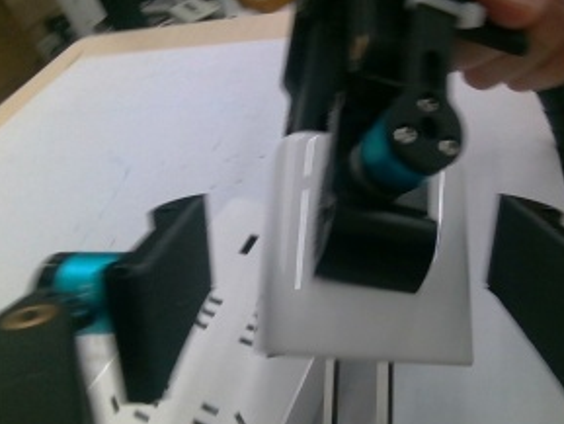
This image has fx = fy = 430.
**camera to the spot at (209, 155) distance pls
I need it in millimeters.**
332 millimeters.

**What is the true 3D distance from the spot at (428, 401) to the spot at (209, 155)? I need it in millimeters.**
233 millimeters.

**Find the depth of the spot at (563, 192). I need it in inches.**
8.9 inches.

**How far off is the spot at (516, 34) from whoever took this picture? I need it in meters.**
0.110 meters.

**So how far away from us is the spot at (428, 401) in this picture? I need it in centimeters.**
17.2 centimeters.

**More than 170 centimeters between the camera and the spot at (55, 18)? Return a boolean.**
True

